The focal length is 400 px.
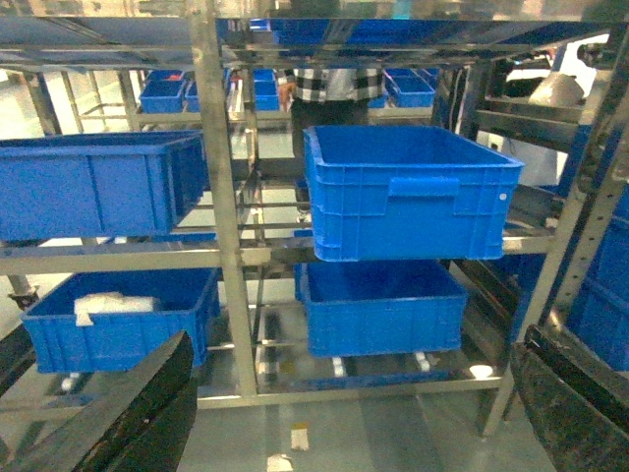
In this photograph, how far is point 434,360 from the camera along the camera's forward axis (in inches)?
43.57

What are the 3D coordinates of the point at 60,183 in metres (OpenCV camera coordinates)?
(-0.481, -0.116, 0.725)

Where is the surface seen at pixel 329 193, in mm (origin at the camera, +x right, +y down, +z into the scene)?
(10, -82, 609)

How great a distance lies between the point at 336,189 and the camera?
604mm

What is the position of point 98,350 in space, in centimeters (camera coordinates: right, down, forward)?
(-55.9, 25.9, 98.8)

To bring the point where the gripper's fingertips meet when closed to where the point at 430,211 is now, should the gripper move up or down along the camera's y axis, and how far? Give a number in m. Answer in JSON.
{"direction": "up", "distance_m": 0.077}

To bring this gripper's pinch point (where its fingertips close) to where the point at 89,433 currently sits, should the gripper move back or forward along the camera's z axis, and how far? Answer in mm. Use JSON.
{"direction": "back", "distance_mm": 34}

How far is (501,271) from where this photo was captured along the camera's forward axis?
1.355m

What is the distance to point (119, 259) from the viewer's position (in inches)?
28.80

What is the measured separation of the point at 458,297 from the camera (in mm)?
1021

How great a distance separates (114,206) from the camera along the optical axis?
0.750m

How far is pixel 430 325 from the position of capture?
105.0 cm

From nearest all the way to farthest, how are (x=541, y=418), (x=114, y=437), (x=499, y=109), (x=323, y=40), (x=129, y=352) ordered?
1. (x=114, y=437)
2. (x=541, y=418)
3. (x=323, y=40)
4. (x=129, y=352)
5. (x=499, y=109)

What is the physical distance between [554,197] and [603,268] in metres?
0.279

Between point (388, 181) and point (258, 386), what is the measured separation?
0.634m

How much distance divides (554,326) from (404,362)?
394mm

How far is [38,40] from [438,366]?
3.803 feet

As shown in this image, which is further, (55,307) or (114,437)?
(55,307)

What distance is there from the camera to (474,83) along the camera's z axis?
1.294 metres

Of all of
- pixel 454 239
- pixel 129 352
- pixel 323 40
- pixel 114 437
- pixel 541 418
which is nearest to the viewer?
pixel 114 437

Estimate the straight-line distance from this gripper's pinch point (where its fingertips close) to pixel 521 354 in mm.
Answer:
42

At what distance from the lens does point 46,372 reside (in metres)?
1.002

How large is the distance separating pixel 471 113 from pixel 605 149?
0.641 meters

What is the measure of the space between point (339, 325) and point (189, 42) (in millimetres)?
724

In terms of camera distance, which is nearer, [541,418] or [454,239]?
[541,418]

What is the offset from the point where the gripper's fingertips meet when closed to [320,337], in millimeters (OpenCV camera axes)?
(-15, 216, 941)
